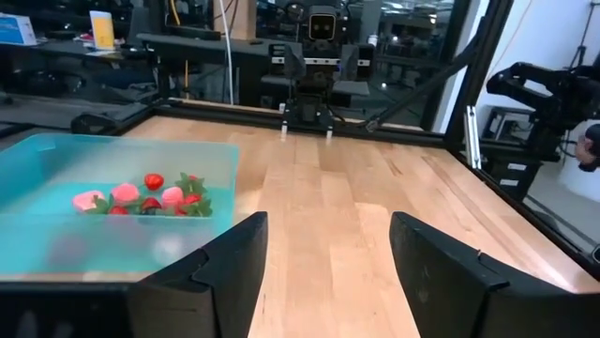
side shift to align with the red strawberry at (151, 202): left: 19.5 centimetres
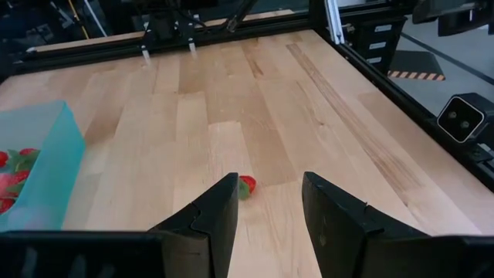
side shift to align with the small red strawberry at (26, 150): left: 29.6 centimetres
